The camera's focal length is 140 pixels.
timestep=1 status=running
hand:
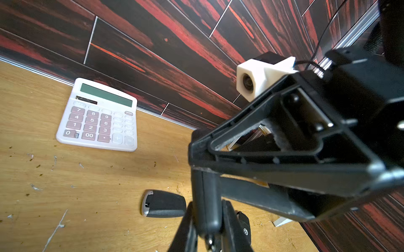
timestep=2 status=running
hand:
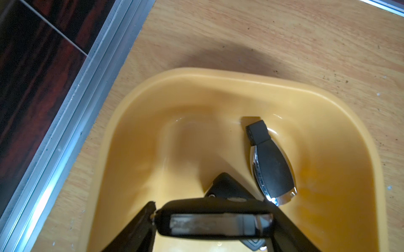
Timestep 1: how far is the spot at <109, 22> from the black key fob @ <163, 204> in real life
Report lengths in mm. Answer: 372
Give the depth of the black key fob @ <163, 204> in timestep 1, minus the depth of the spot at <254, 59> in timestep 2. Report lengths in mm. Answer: 65
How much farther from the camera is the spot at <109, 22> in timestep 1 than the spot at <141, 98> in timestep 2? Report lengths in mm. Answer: 215
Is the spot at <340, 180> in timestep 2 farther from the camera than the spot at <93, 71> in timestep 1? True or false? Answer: False
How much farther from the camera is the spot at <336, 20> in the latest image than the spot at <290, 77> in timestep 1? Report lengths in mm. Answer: 97
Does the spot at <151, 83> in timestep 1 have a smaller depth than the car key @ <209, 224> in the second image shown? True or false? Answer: False
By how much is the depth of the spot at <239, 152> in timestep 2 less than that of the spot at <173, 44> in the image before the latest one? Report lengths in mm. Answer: 234
